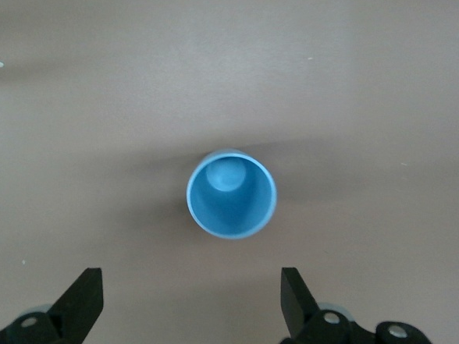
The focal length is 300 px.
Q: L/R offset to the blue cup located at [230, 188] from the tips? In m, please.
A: right: 0.034 m
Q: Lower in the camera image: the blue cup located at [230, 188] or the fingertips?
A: the fingertips
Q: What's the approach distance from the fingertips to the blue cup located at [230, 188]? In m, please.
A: about 0.215 m
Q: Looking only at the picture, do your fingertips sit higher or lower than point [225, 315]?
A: higher
